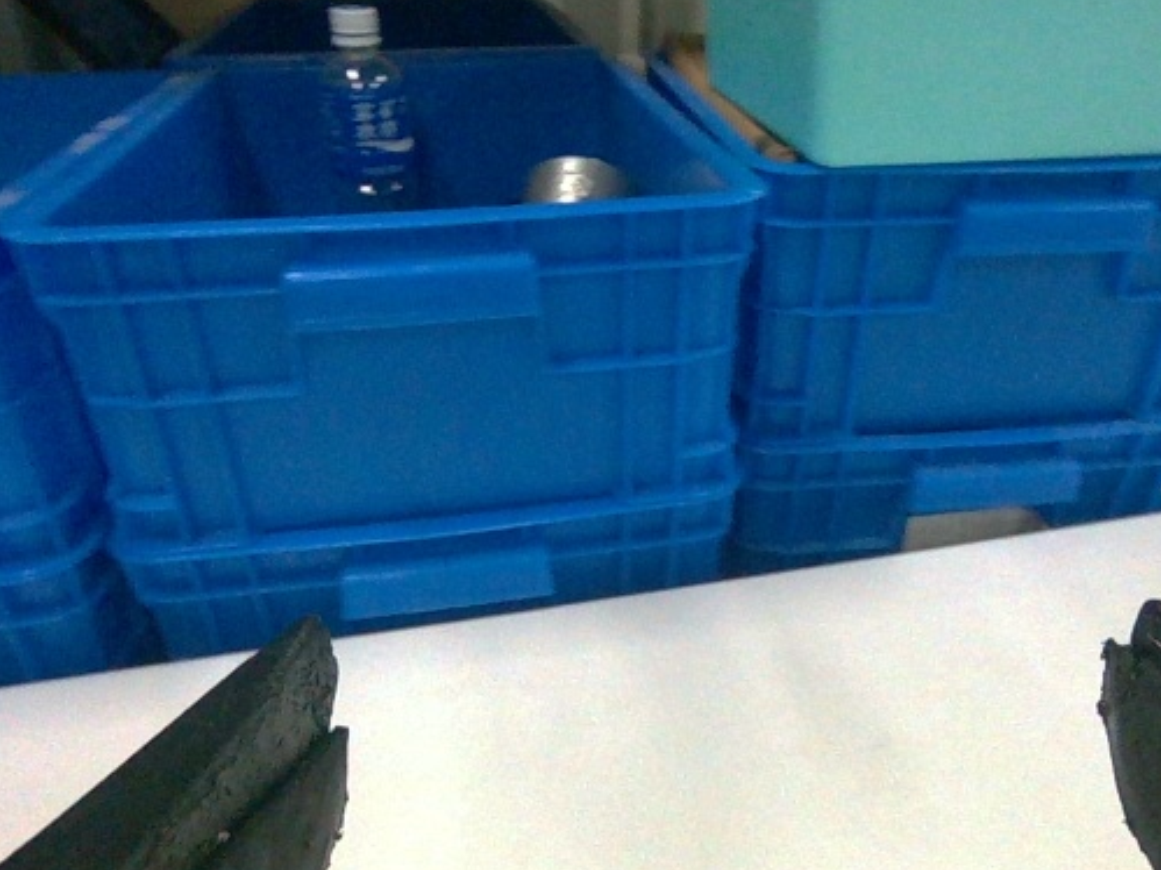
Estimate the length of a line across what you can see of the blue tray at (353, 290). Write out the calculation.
Real size ≈ 29.5 cm
Opposite edges: (57, 322), (749, 249)
Apparent size = √((749 - 57)² + (322 - 249)²) = 696 px
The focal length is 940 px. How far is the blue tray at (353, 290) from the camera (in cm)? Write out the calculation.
Depth = focal length × real size / apparent size = 940 × 29.5 / 696 = 39.8 cm
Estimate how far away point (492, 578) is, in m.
0.475
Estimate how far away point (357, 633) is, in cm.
48.6
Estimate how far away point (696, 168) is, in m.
0.493
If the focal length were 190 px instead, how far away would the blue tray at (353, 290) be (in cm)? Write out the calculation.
Depth = focal length × real size / apparent size = 190 × 29.5 / 696 = 8.1 cm
